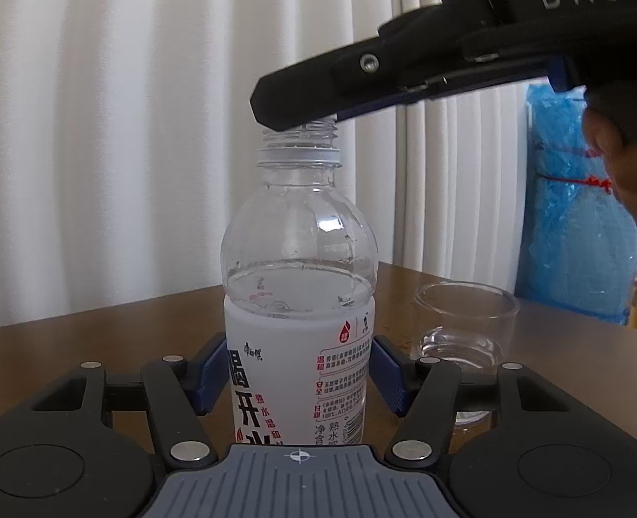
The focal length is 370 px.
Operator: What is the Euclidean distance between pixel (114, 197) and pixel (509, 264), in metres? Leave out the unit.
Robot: 1.187
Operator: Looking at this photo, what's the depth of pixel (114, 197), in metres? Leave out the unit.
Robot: 0.420
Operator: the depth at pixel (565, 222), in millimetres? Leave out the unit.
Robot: 1046
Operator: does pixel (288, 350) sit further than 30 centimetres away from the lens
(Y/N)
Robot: N.
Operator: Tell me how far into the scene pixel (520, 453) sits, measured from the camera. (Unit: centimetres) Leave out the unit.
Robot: 5.7
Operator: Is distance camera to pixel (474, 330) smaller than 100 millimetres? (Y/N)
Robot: N.
